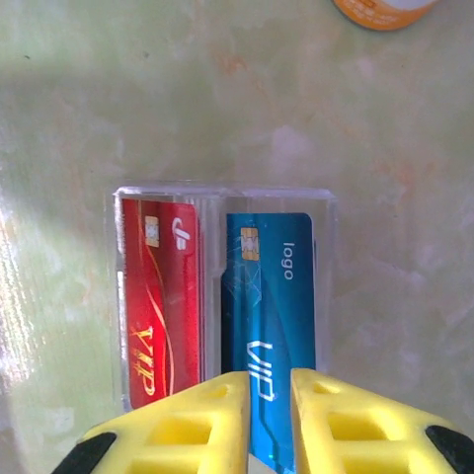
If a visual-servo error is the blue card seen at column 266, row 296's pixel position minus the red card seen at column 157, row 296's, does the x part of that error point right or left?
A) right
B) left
A)

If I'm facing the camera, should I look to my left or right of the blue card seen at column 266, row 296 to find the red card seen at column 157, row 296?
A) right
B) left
A)

